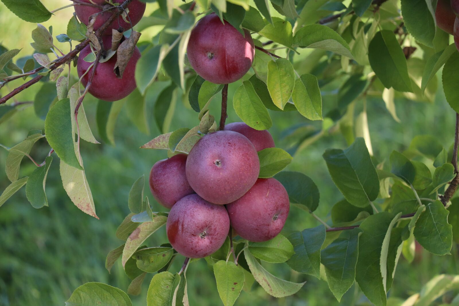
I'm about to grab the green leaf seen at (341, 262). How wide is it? Somewhere near 1.5 inches.
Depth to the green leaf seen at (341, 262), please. Estimated at 29.5 inches.
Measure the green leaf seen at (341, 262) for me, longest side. Around 2.8 inches, longest side.
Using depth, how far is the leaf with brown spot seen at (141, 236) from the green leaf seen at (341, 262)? About 8.7 inches, straight-line.
